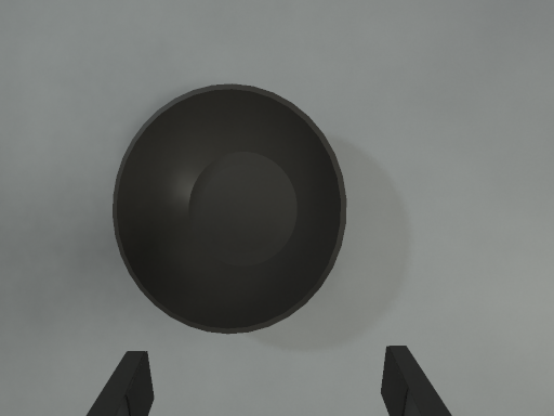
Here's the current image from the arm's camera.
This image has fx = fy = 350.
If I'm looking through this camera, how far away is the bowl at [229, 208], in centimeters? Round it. 23 centimeters.
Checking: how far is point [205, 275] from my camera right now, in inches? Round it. 9 inches.
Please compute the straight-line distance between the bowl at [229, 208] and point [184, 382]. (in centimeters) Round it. 13 centimeters.
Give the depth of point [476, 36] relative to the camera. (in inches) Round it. 8 inches.
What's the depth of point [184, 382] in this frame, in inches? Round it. 10 inches.
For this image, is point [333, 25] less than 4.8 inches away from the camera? No.
